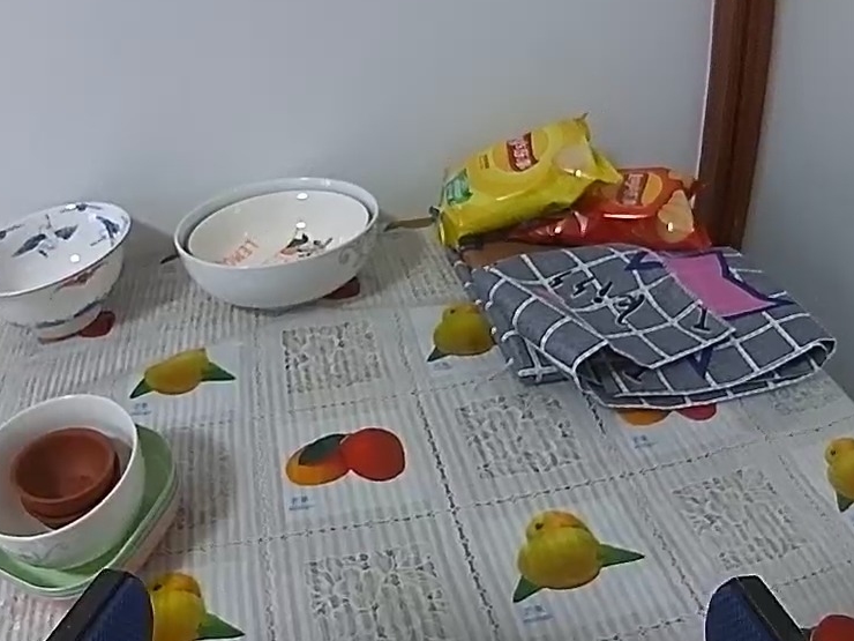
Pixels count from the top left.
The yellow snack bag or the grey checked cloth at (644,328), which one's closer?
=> the grey checked cloth
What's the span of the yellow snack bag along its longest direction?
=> ~0.165 m
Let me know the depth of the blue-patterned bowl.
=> ~0.573 m
